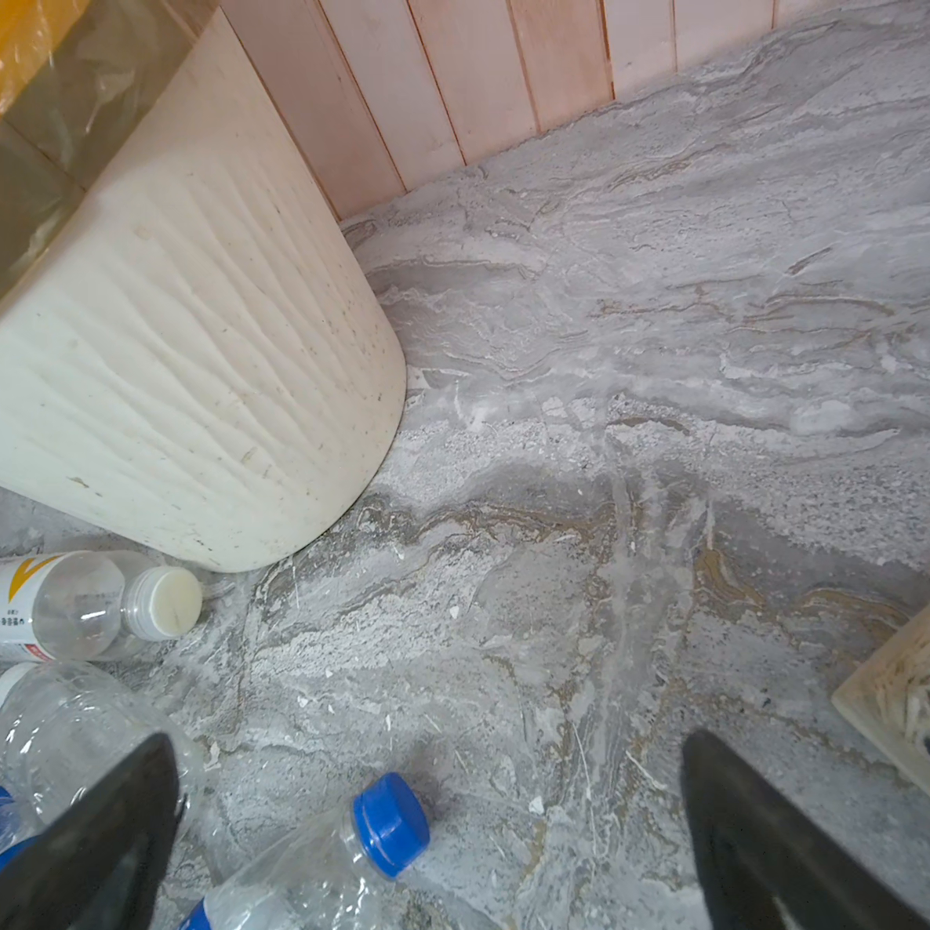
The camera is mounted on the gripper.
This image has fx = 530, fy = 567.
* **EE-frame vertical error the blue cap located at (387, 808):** 5 inches down
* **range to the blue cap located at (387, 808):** 8 inches
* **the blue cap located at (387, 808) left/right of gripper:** Left
